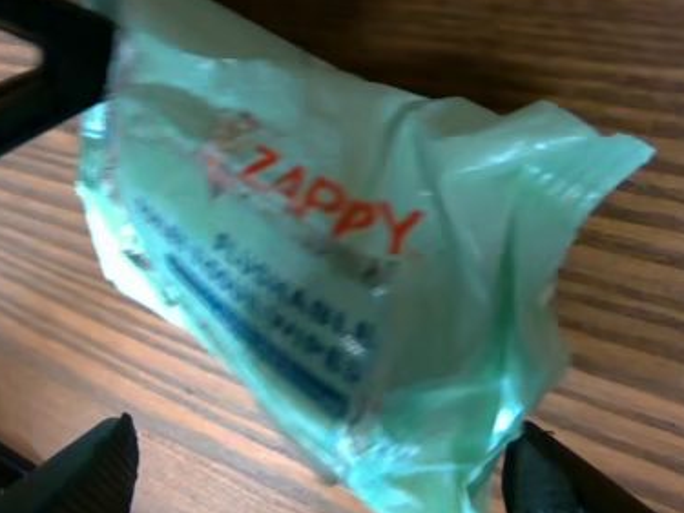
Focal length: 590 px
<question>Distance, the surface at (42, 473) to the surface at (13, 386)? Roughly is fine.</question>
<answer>24 cm</answer>
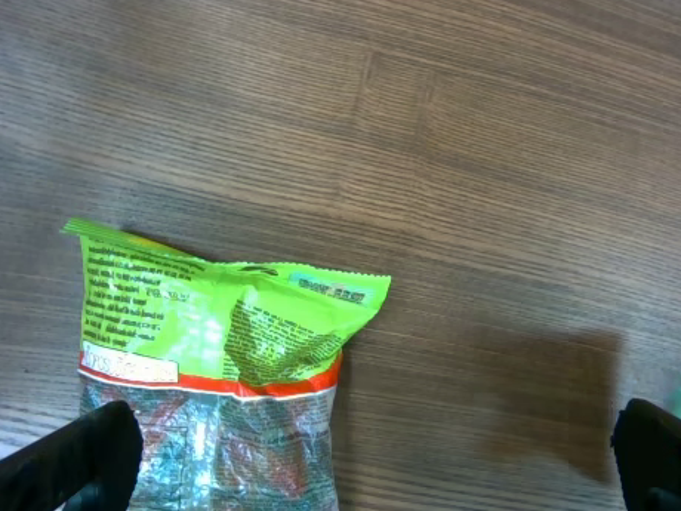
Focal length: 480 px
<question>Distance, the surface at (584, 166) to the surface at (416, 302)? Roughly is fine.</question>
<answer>13 cm</answer>
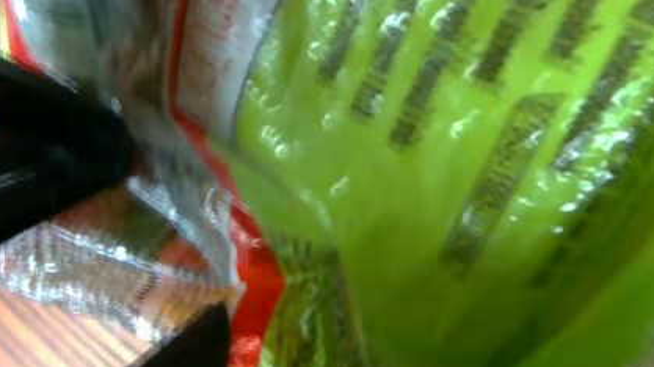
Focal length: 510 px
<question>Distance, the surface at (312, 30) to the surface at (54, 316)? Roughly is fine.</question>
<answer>14 cm</answer>
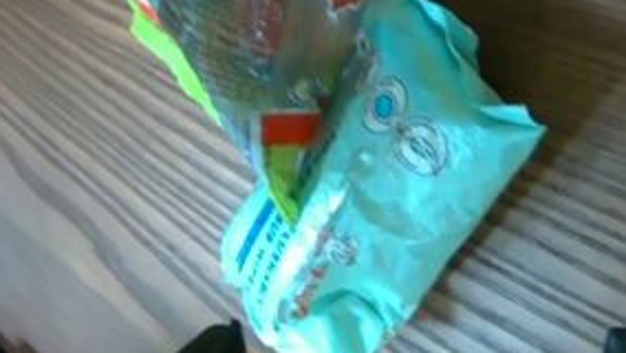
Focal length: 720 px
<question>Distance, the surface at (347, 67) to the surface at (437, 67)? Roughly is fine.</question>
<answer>3 cm</answer>
